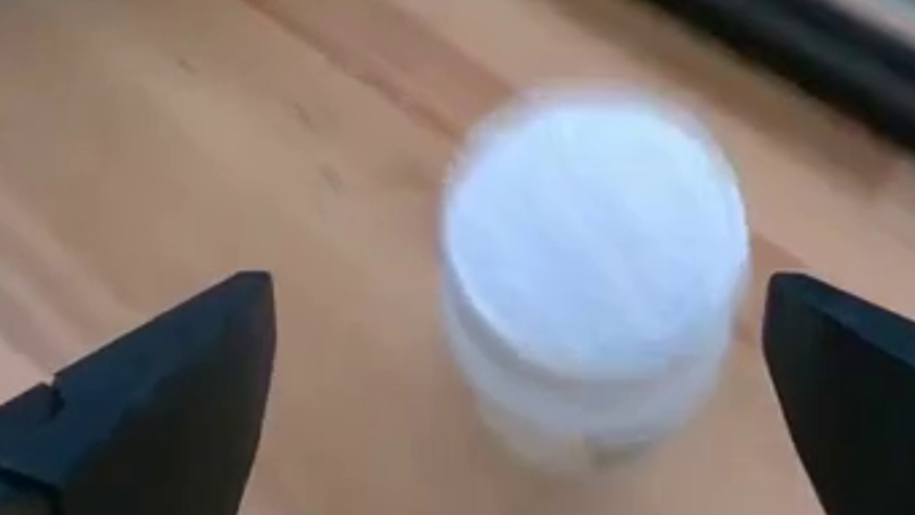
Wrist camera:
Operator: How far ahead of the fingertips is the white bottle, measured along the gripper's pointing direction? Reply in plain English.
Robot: The forward distance from the fingertips along the gripper's pointing direction to the white bottle is 2.0 centimeters.
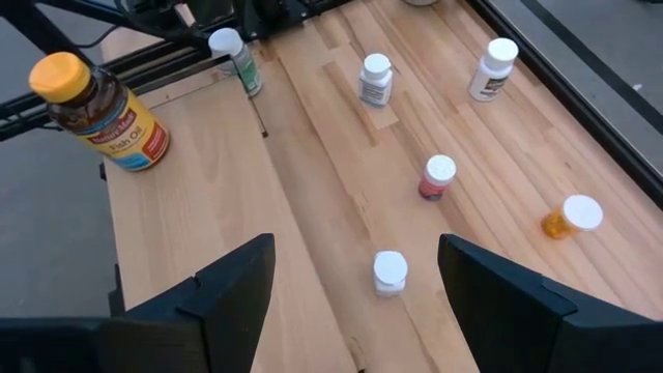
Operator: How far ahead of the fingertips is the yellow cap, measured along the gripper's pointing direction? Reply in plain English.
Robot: The forward distance from the fingertips along the gripper's pointing direction to the yellow cap is 21.7 centimeters.
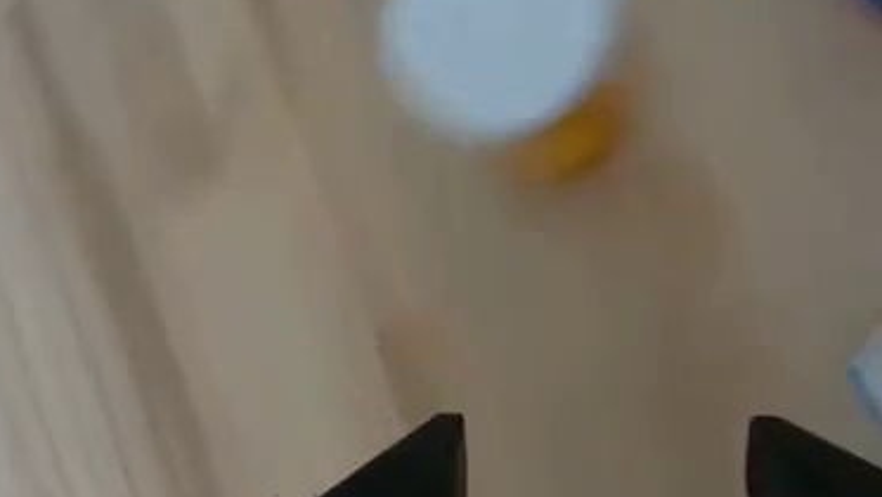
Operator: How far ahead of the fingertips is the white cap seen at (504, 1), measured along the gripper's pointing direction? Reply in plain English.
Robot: The forward distance from the fingertips along the gripper's pointing direction to the white cap seen at (504, 1) is 6.5 centimeters.
